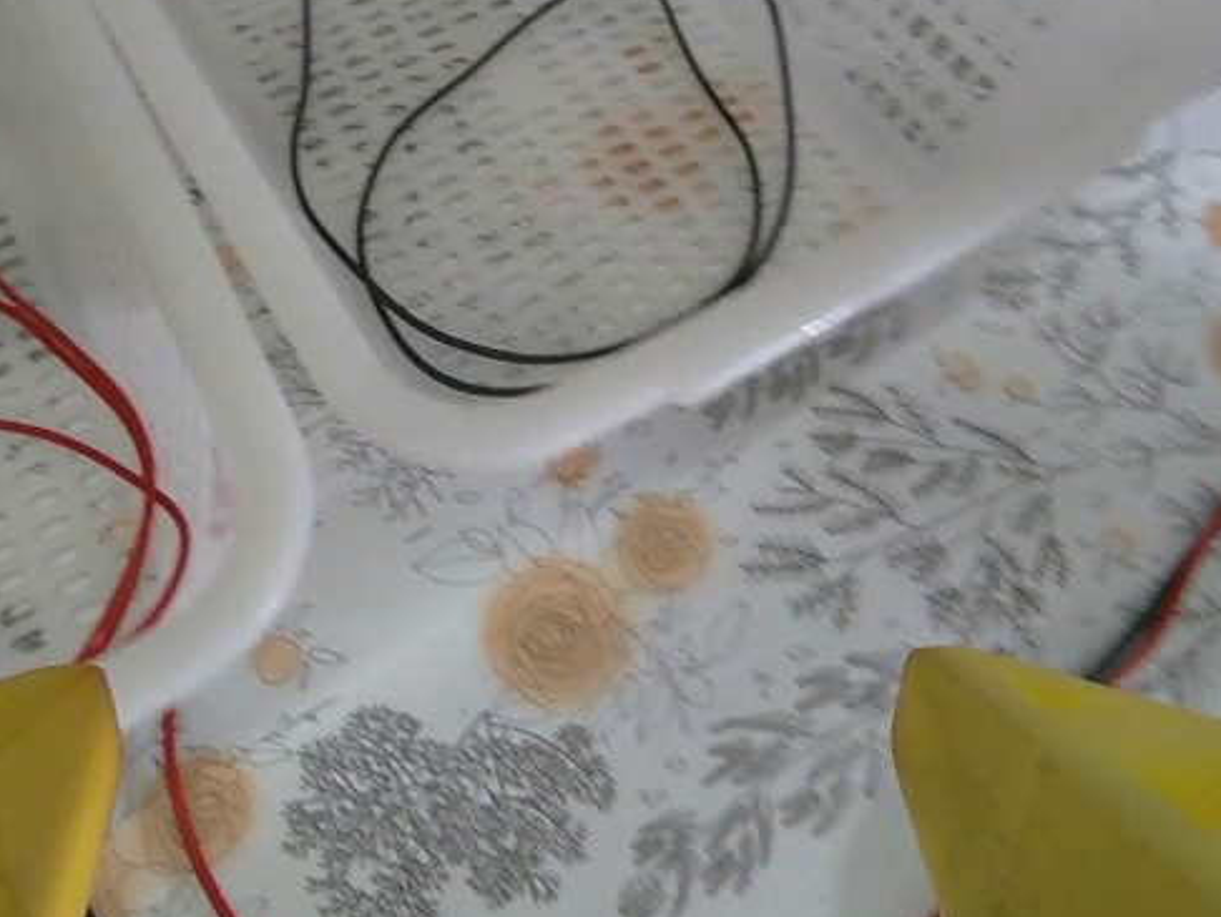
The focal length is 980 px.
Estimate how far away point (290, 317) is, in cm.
20.4
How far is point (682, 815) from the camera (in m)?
0.255
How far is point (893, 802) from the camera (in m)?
0.258
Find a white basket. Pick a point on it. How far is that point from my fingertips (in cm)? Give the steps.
Where the fingertips would meet: at (504, 706), depth ≈ 9.4 cm
White basket: at (998, 18), depth ≈ 30.5 cm
Ahead = object depth - fingertip depth = 30.5 - 9.4 = 21.1 cm
Right of the fingertips ≈ 15.9 cm
Down from the fingertips ≈ -13.8 cm
Total distance = √(ahead² + right² + down²) = √(21.1² + 15.9² + (-13.8)²) = 29.8 cm
